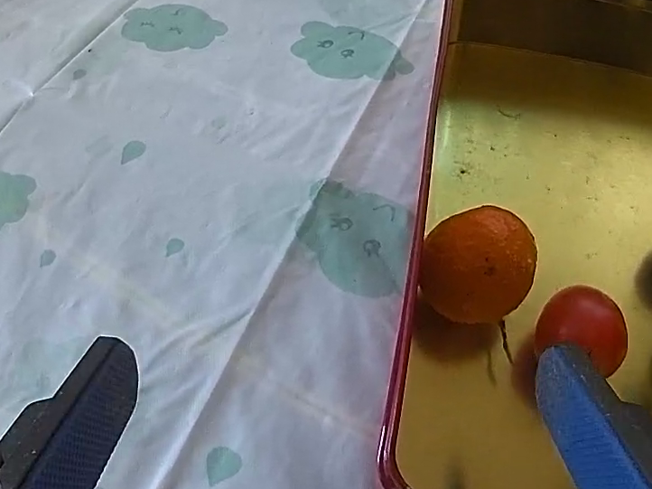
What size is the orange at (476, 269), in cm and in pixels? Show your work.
Physical span ≈ 3.7 cm
Edges: (469, 323), (486, 205)
Apparent span = √((486 - 469)² + (323 - 205)²) = 119 px
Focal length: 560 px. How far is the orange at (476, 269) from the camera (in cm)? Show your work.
Distance = focal length · physical span / apparent span = 560 · 3.7 / 119 = 17.4 cm
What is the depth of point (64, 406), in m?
0.08
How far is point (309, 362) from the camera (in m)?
0.18
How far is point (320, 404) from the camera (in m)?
0.17
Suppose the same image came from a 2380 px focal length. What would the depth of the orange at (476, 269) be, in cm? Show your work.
Distance = focal length · physical span / apparent span = 2380 · 3.7 / 119 = 74.0 cm
